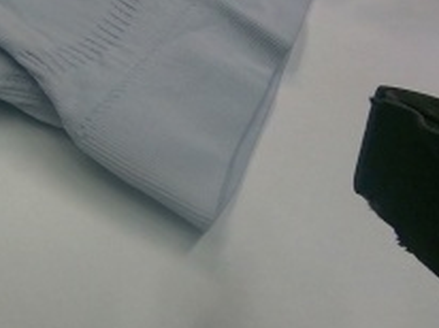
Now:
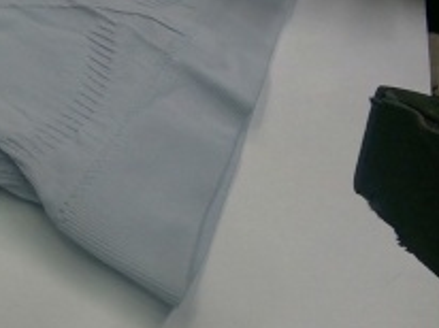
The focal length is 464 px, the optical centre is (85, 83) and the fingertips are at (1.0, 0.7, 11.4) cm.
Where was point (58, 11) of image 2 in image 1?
out of view
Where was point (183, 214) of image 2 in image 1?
[214, 143]
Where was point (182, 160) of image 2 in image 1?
[213, 92]
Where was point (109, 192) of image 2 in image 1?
[135, 112]
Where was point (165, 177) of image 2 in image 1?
[194, 106]
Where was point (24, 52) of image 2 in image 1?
out of view
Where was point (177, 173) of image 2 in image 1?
[208, 103]
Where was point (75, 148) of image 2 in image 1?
[99, 68]
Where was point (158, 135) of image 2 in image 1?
[188, 66]
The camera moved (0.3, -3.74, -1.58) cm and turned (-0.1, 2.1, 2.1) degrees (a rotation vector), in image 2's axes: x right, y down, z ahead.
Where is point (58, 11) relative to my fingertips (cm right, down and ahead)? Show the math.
Match in image 1: out of view, so can't triangulate
Depth ≈ 28.6 cm
Right of the camera = (x - centre x) × depth / focal length = (58 - 85) × 28.6 / 464 = -1.7 cm
Down from the camera = (y - centre y) × depth / focal length = (11 - 83) × 28.6 / 464 = -4.4 cm
From the fingertips = (right, down, depth) - fingertips = (-1.7, -4.4, 28.6) - (1.0, 0.7, 11.4) = (-2.7, -5.1, 17.2) cm
Would closing now pinch that exact spot? no
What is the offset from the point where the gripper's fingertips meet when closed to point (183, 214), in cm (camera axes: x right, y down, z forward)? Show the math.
Match in image 1: (214, 143)
Lens distortion: small
Without the rotation = (214, 143) rotated by (0.1, -2.1, -2.1) degrees = (198, 137)
Disparity in y = 137 - 214 = -77 px
Pixels from centre = 137 - 83 = 54 px
Depth = (focal length × move down - pixels from centre × move ahead) / disparity = (464 × (-3.74) - 54 × (-1.58)) / (-77) = (-1735.36 - (-85.32)) / (-77) = -1650.04 / (-77) = 21.4 cm
Right of the camera = (x - centre x) × depth / focal length = (183 - 85) × 21.4 / 464 = 4.5 cm
Down from the camera = (y - centre y) × depth / focal length = (214 - 83) × 21.4 / 464 = 6.0 cm
From the fingertips = (right, down, depth) - fingertips = (4.5, 6.0, 21.4) - (1.0, 0.7, 11.4) = (3.5, 5.3, 10.0) cm
Would closing now pinch that exact spot? no
